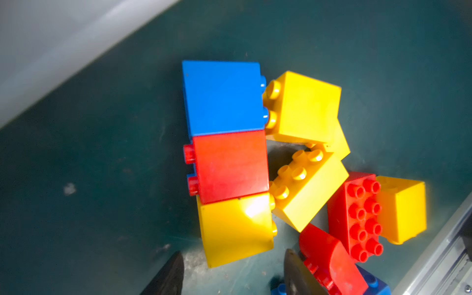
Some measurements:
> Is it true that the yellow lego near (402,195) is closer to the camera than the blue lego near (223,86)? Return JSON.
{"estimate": "no"}
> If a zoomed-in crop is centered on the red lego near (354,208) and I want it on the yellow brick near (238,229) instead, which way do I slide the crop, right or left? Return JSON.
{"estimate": "left"}
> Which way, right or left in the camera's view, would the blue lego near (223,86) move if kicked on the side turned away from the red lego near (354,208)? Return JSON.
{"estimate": "right"}
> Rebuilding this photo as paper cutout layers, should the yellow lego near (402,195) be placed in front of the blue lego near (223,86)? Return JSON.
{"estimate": "no"}
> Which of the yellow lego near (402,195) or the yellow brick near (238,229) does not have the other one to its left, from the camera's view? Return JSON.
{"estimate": "the yellow brick"}
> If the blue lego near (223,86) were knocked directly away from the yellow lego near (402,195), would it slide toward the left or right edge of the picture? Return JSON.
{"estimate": "left"}
